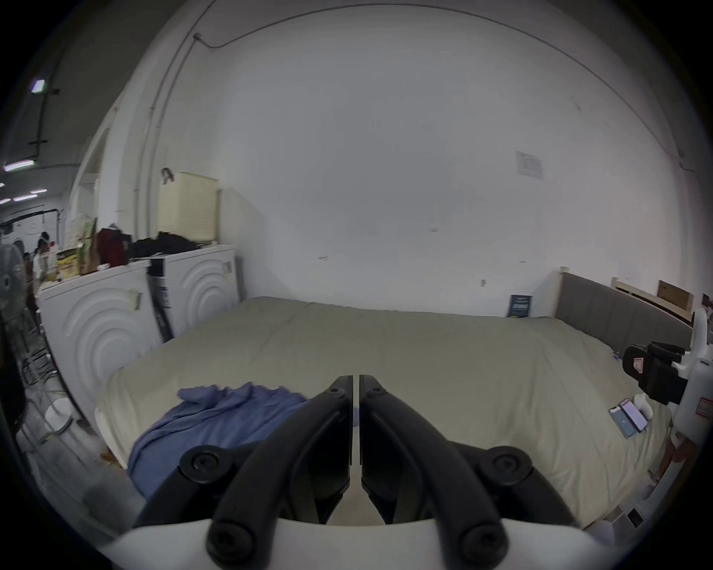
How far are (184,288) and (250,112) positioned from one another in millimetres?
1359

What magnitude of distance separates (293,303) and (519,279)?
140.8 cm

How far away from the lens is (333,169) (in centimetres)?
113.6

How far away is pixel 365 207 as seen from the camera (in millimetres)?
1161

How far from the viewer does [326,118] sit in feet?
3.472

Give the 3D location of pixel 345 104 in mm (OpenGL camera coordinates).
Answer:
(-73, 1154, -1016)

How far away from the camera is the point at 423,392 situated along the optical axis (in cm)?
52.1

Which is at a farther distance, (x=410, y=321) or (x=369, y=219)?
(x=369, y=219)

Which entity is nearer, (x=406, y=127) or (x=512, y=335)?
(x=512, y=335)

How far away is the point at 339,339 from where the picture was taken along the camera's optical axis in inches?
31.95

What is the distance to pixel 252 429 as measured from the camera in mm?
352

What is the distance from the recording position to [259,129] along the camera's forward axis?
3.730 feet

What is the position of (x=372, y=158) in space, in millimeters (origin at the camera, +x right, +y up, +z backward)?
(93, 743, -1084)

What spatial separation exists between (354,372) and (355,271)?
729 millimetres

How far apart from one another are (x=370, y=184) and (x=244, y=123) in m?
1.128

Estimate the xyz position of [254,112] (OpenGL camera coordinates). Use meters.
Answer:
(-0.765, 1.298, -1.107)

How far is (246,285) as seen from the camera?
55.95 inches

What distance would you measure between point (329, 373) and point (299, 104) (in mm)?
1605

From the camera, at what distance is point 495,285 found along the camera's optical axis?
44.09 inches

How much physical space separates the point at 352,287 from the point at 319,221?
44.4 cm
